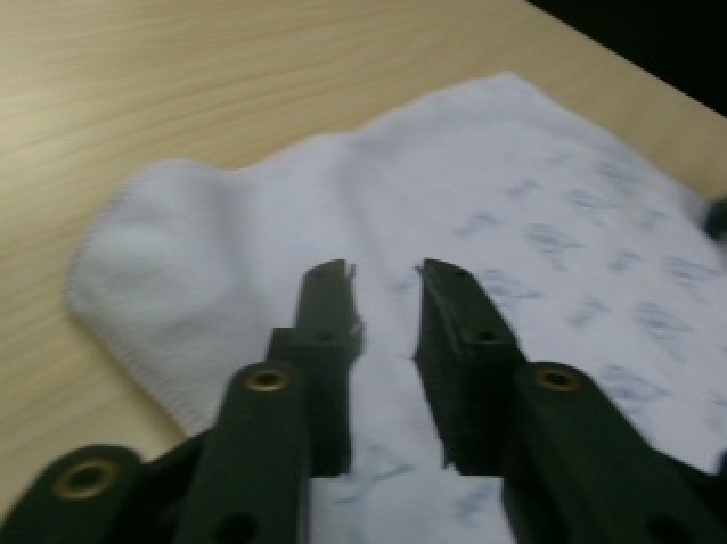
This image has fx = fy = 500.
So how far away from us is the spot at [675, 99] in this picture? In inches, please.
18.3in
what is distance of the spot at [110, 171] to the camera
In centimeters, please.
18.7cm
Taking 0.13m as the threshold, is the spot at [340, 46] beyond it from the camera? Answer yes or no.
yes
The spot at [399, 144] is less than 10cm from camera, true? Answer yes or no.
no
